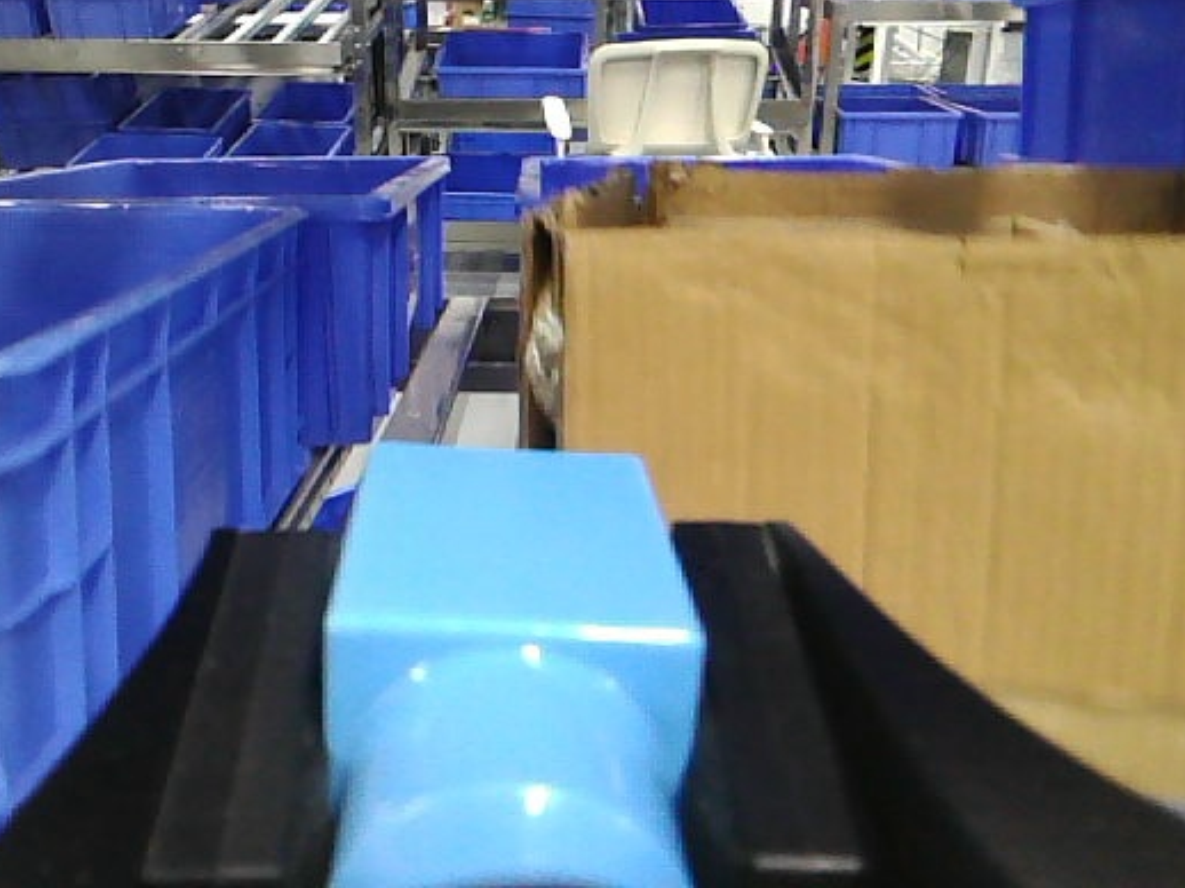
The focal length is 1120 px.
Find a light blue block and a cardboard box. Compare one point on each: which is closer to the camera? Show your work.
Light blue block: at (513, 637), depth ≈ 8.9 cm
Cardboard box: at (961, 371), depth ≈ 38.5 cm
Depths: 8.9 < 38.5
Answer: light blue block
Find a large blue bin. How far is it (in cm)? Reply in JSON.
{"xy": [355, 268], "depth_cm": 73.7}
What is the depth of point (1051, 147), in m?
1.025
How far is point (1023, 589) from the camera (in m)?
0.393
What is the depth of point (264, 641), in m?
0.094
